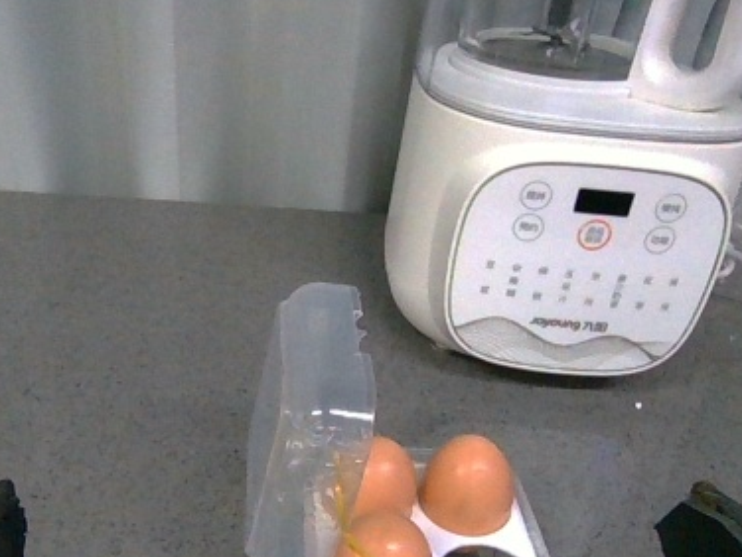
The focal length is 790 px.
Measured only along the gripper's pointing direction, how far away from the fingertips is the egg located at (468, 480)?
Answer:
7.5 inches
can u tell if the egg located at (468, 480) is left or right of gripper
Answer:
Right
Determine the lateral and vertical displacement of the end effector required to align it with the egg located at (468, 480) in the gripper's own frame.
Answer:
3.0 inches to the right, 6.1 inches down
